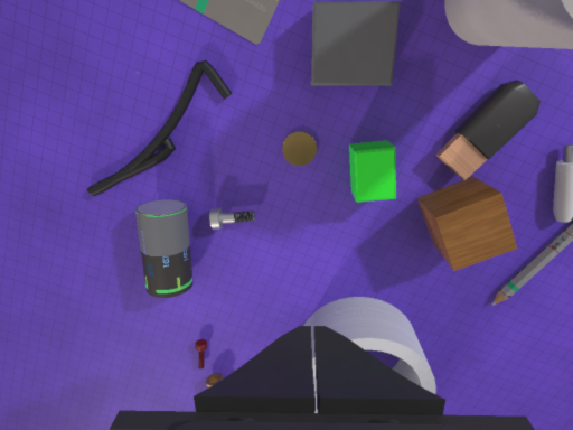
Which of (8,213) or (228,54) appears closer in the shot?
(228,54)

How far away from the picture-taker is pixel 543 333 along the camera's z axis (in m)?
0.284

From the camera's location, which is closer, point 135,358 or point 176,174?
point 176,174

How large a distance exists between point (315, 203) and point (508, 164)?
0.427ft

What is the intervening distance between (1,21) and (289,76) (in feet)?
0.592

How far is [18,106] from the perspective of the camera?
0.792 feet

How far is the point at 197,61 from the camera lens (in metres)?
0.226

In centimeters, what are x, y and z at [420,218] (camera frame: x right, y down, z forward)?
(9.4, 0.3, 25.6)

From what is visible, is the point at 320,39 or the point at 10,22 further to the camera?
the point at 10,22

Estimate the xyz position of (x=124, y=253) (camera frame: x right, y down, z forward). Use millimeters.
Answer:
(-123, 29, 277)

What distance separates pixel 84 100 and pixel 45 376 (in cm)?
25.0

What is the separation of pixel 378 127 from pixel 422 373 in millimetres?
166

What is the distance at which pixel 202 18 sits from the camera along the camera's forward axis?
0.218 m

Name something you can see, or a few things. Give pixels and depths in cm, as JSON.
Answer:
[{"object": "block", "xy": [373, 170], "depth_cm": 21.7}, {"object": "bolt", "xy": [229, 216], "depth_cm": 25.0}, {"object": "plug", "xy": [489, 128], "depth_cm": 21.8}, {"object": "coin", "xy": [299, 148], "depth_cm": 24.0}, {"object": "battery", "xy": [165, 248], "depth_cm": 23.7}]

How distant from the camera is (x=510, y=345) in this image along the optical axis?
0.289 m

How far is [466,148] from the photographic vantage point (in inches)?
8.84

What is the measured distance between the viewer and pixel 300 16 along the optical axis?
0.705ft

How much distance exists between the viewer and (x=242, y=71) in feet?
0.745
